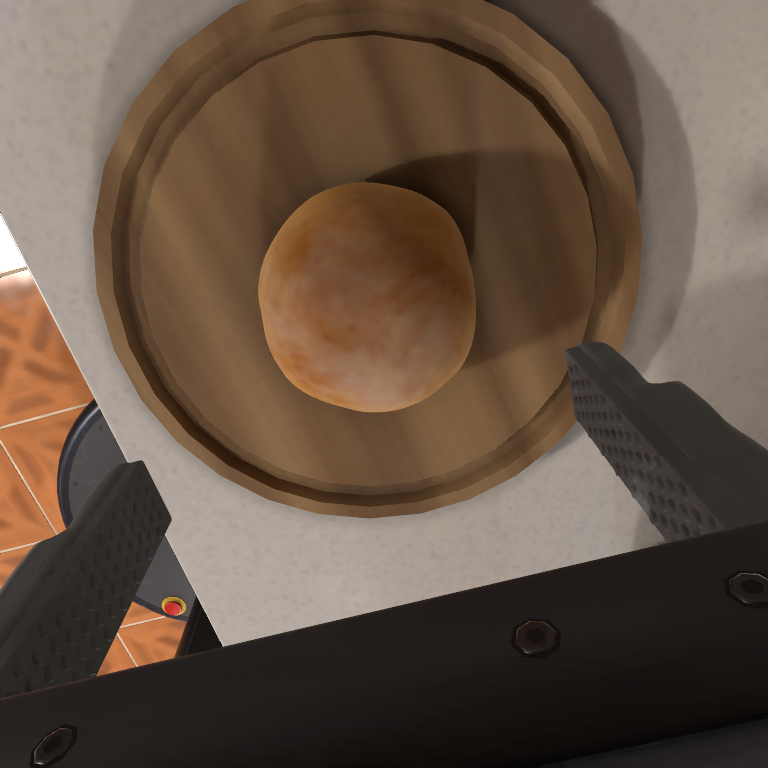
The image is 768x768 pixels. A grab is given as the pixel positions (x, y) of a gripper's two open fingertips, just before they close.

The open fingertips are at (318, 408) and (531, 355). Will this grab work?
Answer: No

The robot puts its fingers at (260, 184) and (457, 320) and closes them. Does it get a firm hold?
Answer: No

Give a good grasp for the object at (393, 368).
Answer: [[252, 298], [487, 291]]

